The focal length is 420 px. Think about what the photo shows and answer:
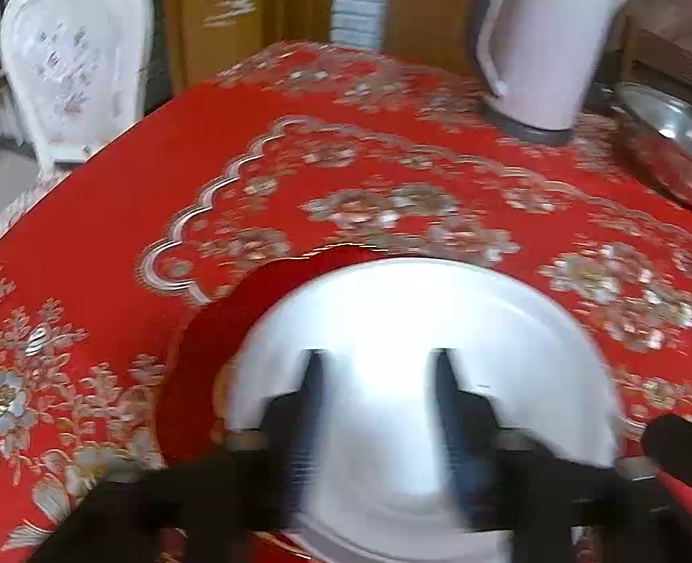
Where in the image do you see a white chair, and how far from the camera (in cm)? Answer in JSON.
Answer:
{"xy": [75, 47], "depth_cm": 62.7}

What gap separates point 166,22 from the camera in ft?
3.349

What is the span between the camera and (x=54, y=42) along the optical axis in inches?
24.34

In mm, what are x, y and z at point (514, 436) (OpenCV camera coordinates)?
(37, 36, 85)

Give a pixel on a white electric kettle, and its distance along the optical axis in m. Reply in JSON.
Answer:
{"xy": [539, 41], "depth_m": 0.379}

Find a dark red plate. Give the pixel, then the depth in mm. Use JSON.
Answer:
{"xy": [210, 346], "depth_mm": 206}

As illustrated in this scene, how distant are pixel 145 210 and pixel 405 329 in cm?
26.5

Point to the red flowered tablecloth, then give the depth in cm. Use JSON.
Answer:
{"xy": [332, 189], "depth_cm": 36.4}

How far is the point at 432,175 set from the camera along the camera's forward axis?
389mm

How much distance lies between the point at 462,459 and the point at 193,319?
0.163m

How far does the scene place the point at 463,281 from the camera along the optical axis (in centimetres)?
18.4

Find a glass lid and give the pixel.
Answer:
(690, 147)

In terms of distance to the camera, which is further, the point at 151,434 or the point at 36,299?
the point at 36,299

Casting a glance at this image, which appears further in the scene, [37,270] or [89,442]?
[37,270]

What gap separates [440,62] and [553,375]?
1.003 m

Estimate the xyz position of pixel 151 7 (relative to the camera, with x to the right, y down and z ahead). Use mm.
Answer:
(-356, -473, 562)

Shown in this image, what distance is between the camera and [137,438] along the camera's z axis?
0.677 feet

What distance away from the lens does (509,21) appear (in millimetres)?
388

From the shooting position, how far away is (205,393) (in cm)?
19.3

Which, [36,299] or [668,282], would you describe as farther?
[668,282]

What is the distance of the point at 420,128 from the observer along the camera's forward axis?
0.453 meters

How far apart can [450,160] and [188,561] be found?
420 millimetres

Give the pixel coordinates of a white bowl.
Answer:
(420, 352)
